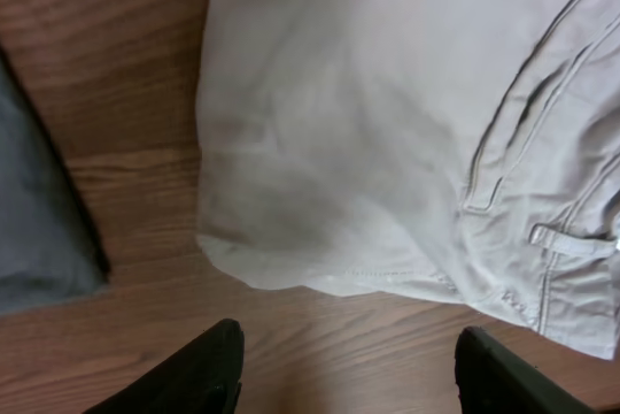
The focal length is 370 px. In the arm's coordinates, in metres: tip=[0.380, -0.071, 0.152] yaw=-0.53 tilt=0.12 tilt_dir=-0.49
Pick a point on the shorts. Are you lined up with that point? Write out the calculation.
Shorts: pixel (363, 150)
Where the gripper would land: (325, 185)
Offset right in the image ~ 0.019 m
Offset up in the image ~ 0.018 m
Image right, in the arm's axes = (cos(yaw), sin(yaw)) = (cos(-0.53), sin(-0.53)) = (0.863, -0.506)
Image up, in the arm's axes = (-sin(yaw), cos(yaw)) = (0.506, 0.863)
Move = offset right * image right + offset up * image up = 0.019 * (0.863, -0.506) + 0.018 * (0.506, 0.863) = (0.026, 0.006) m
New position = tip + move = (0.380, -0.071) + (0.026, 0.006) = (0.406, -0.065) m
Length of the move = sqrt(0.026**2 + 0.006**2) = 0.027 m
Lined up (within 0.02 m)? 0.027 >= 0.02, so no
